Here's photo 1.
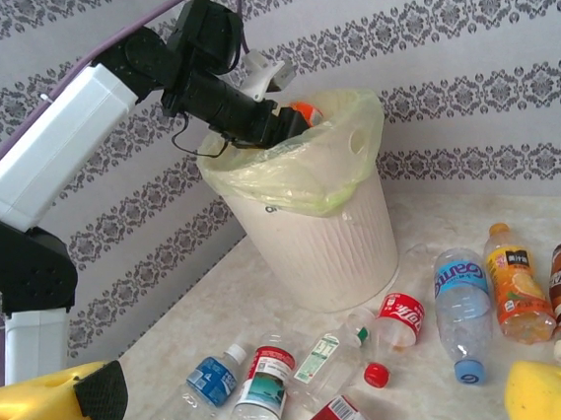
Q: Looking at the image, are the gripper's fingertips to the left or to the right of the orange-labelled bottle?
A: left
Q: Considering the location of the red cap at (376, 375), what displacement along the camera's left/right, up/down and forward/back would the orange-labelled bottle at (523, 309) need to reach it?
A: left 17.1 cm / down 8.7 cm / forward 2.6 cm
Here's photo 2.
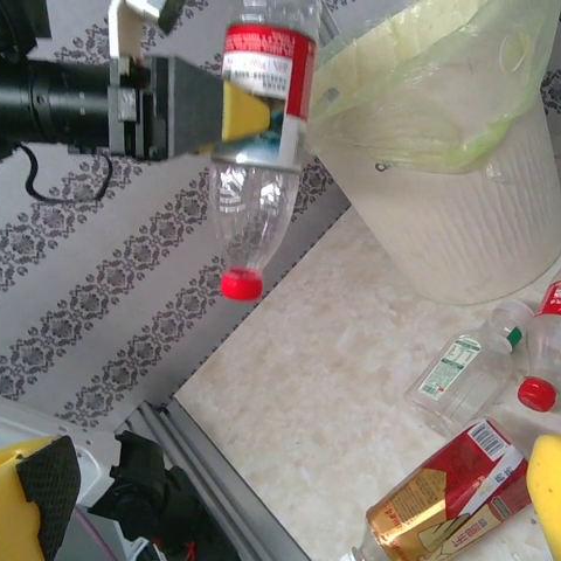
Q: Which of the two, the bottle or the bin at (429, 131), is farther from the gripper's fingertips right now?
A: the bin
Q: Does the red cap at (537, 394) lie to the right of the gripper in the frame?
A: yes
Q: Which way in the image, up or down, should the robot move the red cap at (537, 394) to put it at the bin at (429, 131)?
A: up
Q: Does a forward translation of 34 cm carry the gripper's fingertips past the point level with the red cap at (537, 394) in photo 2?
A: yes
